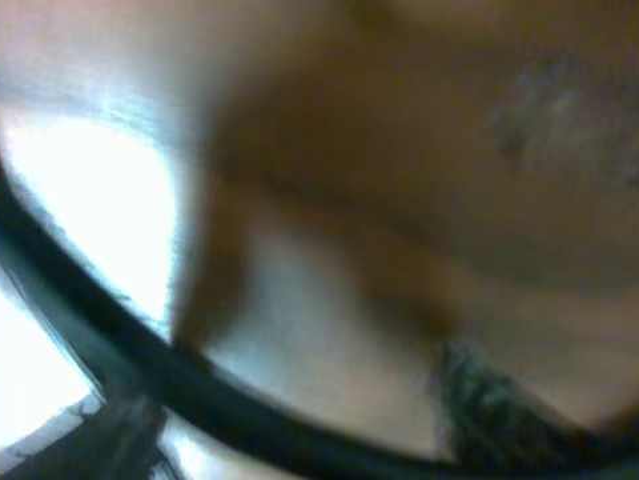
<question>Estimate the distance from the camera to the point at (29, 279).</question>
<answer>Roughly 8.5 cm from the viewpoint.</answer>
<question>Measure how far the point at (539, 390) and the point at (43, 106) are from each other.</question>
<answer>~11.8 cm</answer>
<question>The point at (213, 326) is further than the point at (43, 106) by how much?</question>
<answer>Roughly 2.3 cm farther from the camera.</answer>
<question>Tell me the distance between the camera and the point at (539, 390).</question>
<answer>Close to 10.2 cm.</answer>
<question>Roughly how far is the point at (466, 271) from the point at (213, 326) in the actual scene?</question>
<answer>My estimate is 5.6 cm.</answer>
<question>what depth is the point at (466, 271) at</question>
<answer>I'd say 9.1 cm.</answer>
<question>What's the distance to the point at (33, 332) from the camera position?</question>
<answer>That's 9.1 cm.</answer>
